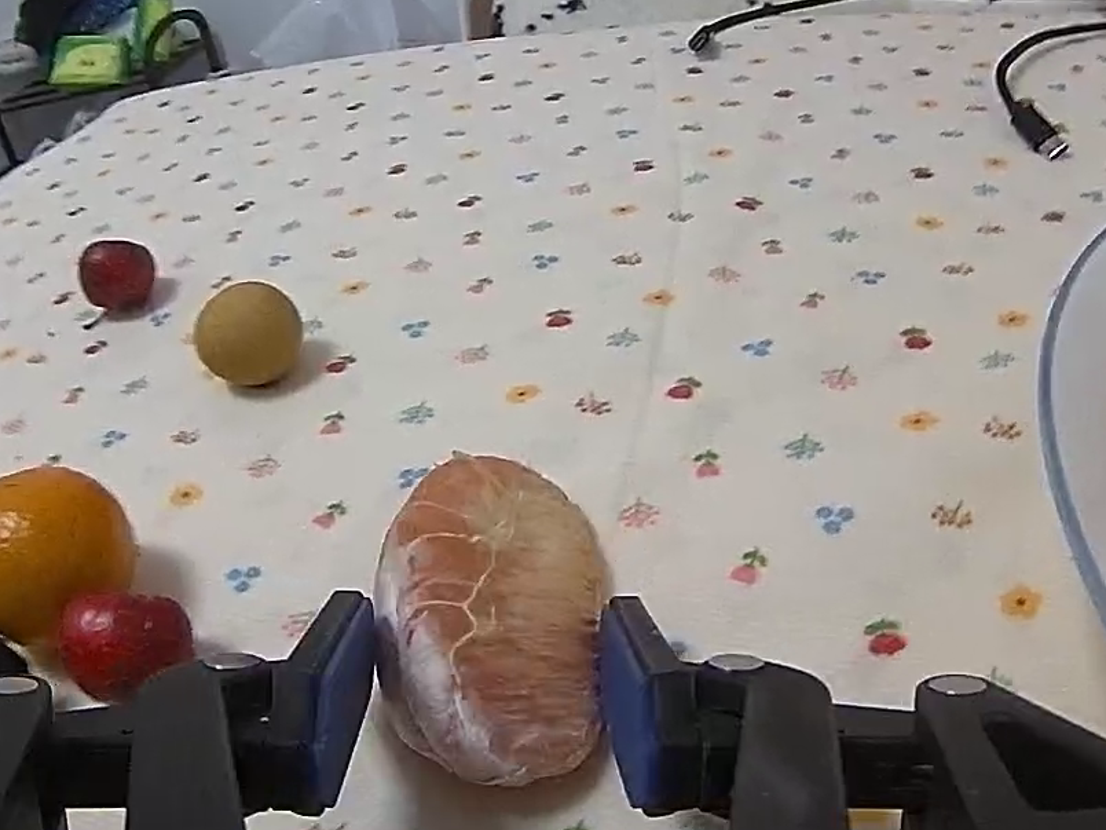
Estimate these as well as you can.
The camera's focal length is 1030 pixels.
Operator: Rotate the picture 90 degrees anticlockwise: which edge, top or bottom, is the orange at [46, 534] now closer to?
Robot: bottom
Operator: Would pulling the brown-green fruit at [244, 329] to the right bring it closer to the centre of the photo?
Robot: yes
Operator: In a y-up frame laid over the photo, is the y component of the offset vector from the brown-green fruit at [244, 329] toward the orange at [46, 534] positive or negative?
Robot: negative
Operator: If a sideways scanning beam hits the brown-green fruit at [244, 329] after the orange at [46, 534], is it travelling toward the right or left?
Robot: right
